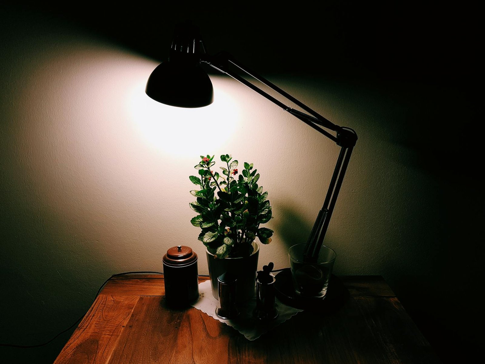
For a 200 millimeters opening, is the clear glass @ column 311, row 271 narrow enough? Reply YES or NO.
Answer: YES
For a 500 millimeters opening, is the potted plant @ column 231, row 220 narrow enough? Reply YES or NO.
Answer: YES
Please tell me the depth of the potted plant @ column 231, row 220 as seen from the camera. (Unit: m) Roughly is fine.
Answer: ~0.89 meters
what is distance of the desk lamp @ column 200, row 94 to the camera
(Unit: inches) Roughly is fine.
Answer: ~31 inches
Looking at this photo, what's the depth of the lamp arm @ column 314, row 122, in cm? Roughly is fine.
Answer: ~88 centimeters
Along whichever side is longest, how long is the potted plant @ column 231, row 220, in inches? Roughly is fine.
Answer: ~14 inches
